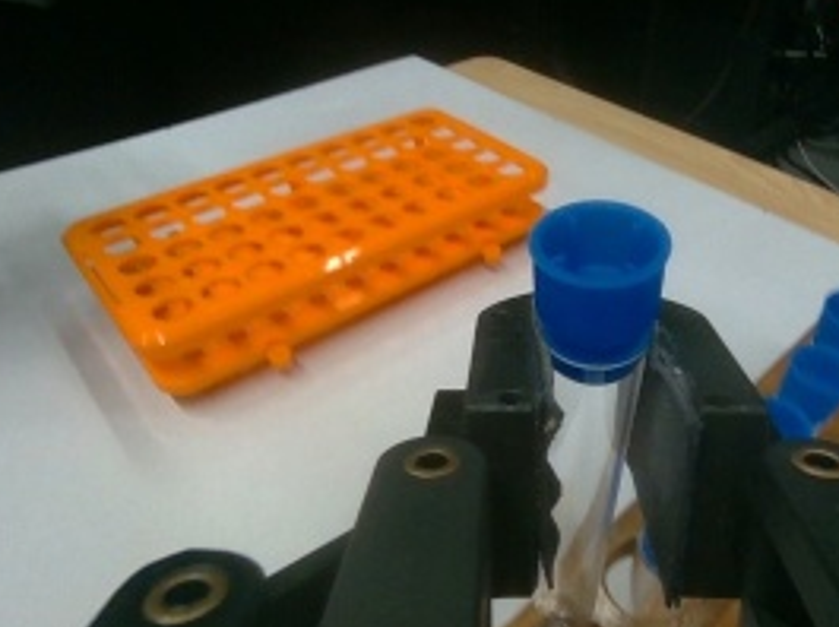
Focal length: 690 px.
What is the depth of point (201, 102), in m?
1.178
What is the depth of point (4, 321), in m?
0.370
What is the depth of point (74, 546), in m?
0.268
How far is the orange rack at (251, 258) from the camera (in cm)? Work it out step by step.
True span ≈ 23.6 cm
Edge pixels: (111, 316), (544, 175)
Span in pixels = √((544 − 111)² + (316 − 175)²) = 455 px
Depth = focal length × true span / span in pixels = 690 × 23.6 / 455 = 35.8 cm
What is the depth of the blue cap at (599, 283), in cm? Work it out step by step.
True span ≈ 1.9 cm
Edge pixels: (599, 201), (599, 378)
Span in pixels = 378 − 201 = 177 px
Depth = focal length × true span / span in pixels = 690 × 1.9 / 177 = 7.4 cm
